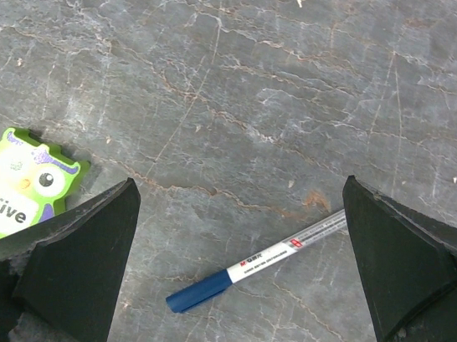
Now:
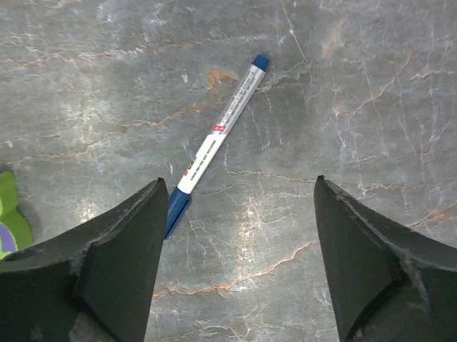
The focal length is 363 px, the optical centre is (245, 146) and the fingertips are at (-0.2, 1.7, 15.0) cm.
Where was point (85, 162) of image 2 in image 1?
[160, 197]
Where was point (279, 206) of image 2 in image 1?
[295, 340]
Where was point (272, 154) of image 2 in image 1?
[318, 290]
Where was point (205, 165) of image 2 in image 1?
[263, 267]
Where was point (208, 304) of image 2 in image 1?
out of view
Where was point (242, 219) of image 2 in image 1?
[257, 333]
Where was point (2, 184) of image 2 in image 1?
[81, 172]
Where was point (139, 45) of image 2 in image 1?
[273, 136]
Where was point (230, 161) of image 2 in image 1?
[281, 274]
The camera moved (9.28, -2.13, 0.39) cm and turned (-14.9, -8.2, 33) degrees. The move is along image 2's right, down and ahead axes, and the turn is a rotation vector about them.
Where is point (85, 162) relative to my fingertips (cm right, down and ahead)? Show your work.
Match in image 1: (160, 197)
Lens distortion: small
Corrected for the turn = (160, 197) rotated by (14.9, 8.2, -33) degrees = (226, 129)
Disparity in x = 226 - 85 = 141 px
Pixels from centre = 226 - 245 = -19 px
Depth = (focal length · move right - pixels from centre · move ahead) / disparity = (363 · 9.28 - (-19) · 0.39) / 141 = (3368.64 - (-7.41)) / 141 = 3376.05 / 141 = 23.9 cm
Right of the camera = (x - centre x) · depth / focal length = (85 - 245) · 23.9 / 363 = -10.5 cm
Down from the camera = (y - centre y) · depth / focal length = (162 - 146) · 23.9 / 363 = 1.1 cm
Offset = (right, down, depth) - fingertips = (-10.5, 1.1, 23.9) - (-0.2, 1.7, 15.0) = (-10.3, -0.6, 8.9) cm
Is that point where the fingertips would close? no
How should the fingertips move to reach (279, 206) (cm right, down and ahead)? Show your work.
Match in image 1: (295, 340)
Lens distortion: small
Corrected for the turn = (295, 340) rotated by (14.9, 8.2, -33) degrees = (410, 173)
Disparity in x = 410 - 279 = 131 px
Pixels from centre = 410 - 245 = 165 px
Depth = (focal length · move right - pixels from centre · move ahead) / disparity = (363 · 9.28 - 165 · 0.39) / 131 = (3368.64 - 64.35) / 131 = 3304.29 / 131 = 25.2 cm
Right of the camera = (x - centre x) · depth / focal length = (279 - 245) · 25.2 / 363 = 2.4 cm
Down from the camera = (y - centre y) · depth / focal length = (206 - 146) · 25.2 / 363 = 4.2 cm
Offset = (right, down, depth) - fingertips = (2.4, 4.2, 25.2) - (-0.2, 1.7, 15.0) = (2.6, 2.5, 10.2) cm
Is that point where the fingertips would close? no
